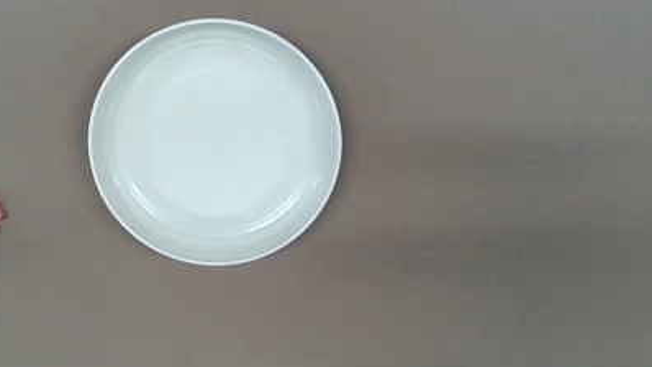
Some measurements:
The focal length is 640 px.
the beige plate at 213,140 - width:
19.9cm
the beige plate at 213,140 observed depth:
51.6cm
